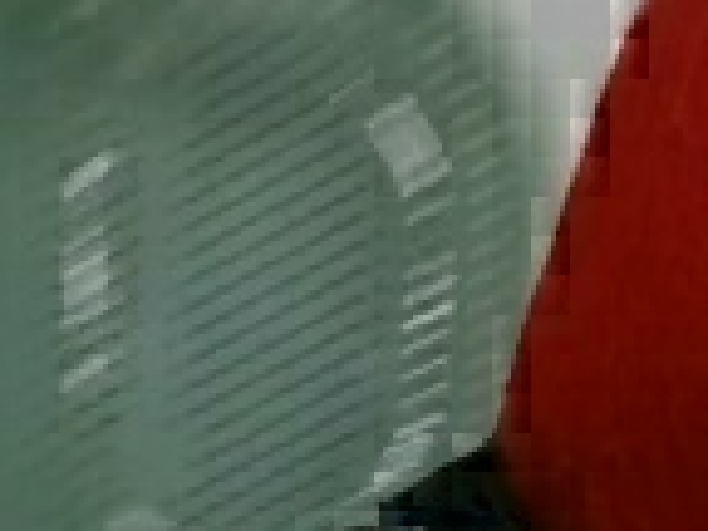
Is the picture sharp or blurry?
Blurry
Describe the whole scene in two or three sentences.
A blurry close-up shows a greenish surface covered in slanted parallel lines, with pale, bright marks on its left and right sides. A plain red shape with a slanted edge fills the right side, and there is a dark area near the bottom. A pale grey patch shows at the top, between the green and the red.
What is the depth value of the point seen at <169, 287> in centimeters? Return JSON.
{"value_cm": 42.9}
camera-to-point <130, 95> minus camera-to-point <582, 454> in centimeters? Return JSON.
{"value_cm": 30.5}
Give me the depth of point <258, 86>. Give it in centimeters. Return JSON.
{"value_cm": 42.5}
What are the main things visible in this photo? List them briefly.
A green ridged or striped surface, a red object, a dark patch
